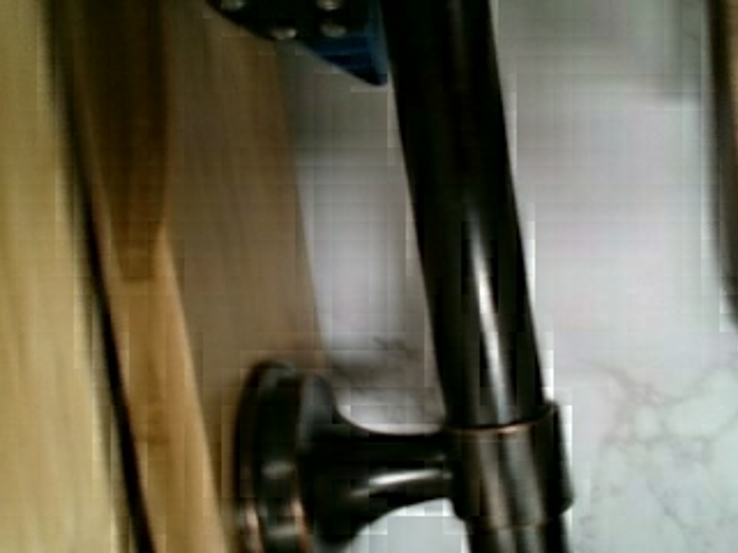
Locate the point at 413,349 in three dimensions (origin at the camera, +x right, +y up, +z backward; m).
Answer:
(0.015, -0.024, -0.230)

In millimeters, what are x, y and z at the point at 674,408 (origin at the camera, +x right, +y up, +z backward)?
(97, -42, -219)

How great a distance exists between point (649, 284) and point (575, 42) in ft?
0.258

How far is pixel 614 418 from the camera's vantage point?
0.222 m

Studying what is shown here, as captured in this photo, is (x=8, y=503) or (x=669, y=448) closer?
(x=8, y=503)

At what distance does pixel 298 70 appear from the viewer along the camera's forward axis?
0.228 m

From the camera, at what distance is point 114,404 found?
110 mm

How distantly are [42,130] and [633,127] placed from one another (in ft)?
0.559

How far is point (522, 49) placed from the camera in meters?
0.218

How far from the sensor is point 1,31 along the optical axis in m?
0.103

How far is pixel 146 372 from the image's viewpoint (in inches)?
4.62

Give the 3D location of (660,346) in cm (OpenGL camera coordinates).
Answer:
(9.2, -2.2, -21.8)

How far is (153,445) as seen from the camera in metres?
0.119

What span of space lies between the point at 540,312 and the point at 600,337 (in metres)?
0.020

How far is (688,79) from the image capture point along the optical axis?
210 millimetres

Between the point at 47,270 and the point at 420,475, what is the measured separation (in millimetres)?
77

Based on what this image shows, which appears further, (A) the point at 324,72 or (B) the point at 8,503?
(A) the point at 324,72

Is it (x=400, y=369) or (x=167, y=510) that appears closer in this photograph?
(x=167, y=510)

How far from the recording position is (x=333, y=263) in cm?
23.0

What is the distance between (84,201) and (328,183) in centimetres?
12.6
